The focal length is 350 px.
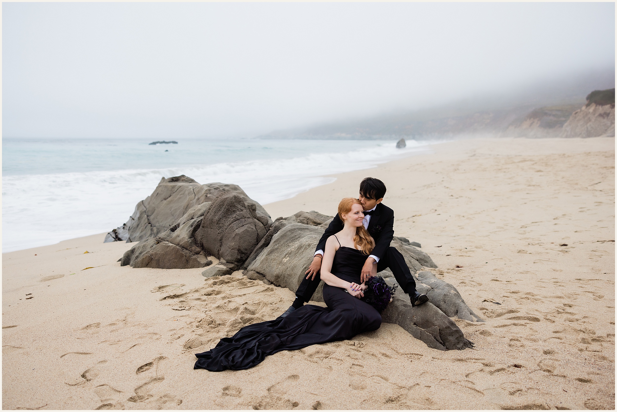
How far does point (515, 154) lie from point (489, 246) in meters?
17.1

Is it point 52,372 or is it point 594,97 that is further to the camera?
point 594,97

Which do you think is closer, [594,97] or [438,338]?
[438,338]

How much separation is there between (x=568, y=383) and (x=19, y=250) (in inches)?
384

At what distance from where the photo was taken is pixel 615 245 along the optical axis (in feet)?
19.0

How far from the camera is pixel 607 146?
66.0 feet

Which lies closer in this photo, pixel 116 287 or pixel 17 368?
pixel 17 368

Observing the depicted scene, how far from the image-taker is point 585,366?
2.74 m

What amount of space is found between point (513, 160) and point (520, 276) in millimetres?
13923

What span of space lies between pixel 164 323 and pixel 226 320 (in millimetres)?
646

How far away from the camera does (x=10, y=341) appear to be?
3400 millimetres

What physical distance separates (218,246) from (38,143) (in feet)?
232

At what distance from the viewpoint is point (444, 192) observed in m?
12.1

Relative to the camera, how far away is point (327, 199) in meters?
12.2

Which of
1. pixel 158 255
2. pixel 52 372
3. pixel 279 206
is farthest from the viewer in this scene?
pixel 279 206

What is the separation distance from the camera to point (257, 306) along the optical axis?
4.13 metres

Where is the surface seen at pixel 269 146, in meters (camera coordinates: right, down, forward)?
(-7.14, -11.02, 64.12)

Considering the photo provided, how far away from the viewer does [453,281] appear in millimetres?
4926

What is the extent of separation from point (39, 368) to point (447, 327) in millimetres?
3525

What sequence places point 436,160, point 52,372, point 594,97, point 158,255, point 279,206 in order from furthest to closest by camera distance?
point 594,97 → point 436,160 → point 279,206 → point 158,255 → point 52,372

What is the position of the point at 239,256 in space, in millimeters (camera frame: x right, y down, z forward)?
(-1103, 800, 5523)

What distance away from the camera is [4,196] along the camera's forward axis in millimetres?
13859

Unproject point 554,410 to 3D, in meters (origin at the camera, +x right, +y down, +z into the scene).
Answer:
(1.58, 1.32, 2.23)
